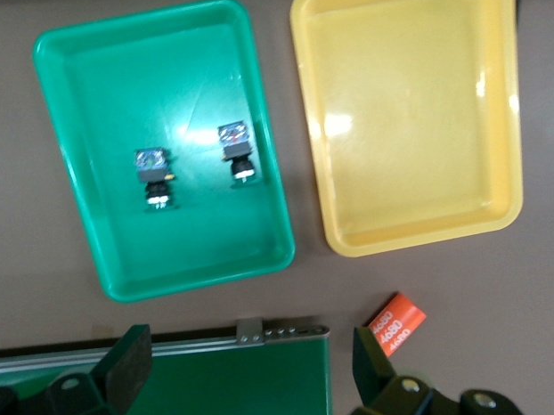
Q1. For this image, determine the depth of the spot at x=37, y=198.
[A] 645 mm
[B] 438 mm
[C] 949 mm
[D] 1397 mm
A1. [B] 438 mm

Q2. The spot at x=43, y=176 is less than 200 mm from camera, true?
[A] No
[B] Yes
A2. [A] No

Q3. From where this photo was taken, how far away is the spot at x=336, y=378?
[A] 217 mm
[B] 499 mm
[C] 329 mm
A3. [B] 499 mm

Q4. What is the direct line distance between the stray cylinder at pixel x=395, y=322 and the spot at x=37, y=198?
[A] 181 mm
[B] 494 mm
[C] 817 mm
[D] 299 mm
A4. [B] 494 mm

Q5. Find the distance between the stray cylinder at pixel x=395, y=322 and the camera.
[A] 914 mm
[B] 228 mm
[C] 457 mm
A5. [C] 457 mm

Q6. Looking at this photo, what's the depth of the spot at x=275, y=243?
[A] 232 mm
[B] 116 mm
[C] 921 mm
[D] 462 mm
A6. [D] 462 mm

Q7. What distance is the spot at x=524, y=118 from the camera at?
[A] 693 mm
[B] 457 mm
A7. [B] 457 mm

